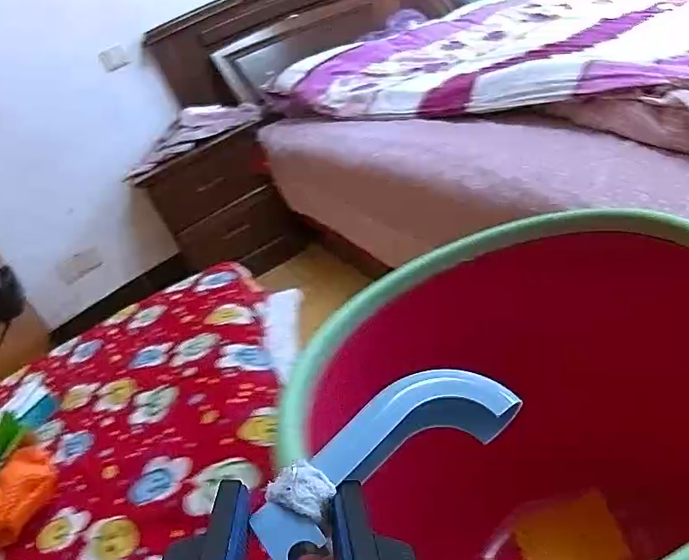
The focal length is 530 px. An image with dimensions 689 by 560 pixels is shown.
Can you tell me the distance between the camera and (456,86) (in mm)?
1101

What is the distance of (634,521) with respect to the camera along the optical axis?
33.6 cm

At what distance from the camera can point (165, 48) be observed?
5.974 ft

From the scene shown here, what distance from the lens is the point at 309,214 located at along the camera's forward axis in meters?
1.651

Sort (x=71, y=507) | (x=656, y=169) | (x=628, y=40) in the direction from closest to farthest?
(x=71, y=507) < (x=656, y=169) < (x=628, y=40)

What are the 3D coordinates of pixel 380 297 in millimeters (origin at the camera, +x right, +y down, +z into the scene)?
(21, 10, 311)

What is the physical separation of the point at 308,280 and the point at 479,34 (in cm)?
106.0

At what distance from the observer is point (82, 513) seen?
0.847 ft

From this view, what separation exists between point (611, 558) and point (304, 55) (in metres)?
1.964

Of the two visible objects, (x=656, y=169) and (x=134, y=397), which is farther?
(x=656, y=169)

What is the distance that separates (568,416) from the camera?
353mm

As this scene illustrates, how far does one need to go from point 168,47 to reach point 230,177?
0.626 meters

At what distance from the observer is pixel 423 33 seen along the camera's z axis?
1768mm

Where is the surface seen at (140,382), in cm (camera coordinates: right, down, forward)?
(-15.0, 7.3, 36.6)

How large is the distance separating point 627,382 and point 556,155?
521 mm

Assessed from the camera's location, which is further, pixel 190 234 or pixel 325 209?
pixel 190 234

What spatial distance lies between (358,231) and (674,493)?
3.547 ft

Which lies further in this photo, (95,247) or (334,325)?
(95,247)

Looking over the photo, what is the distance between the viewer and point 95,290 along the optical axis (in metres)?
1.966

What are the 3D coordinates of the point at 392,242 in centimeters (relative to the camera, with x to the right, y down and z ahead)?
(10.7, -8.4, 117.3)

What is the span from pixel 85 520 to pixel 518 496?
12.75 inches

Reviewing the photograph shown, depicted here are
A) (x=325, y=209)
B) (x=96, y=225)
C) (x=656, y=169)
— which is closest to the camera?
(x=656, y=169)

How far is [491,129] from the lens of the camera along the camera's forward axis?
94.0 centimetres
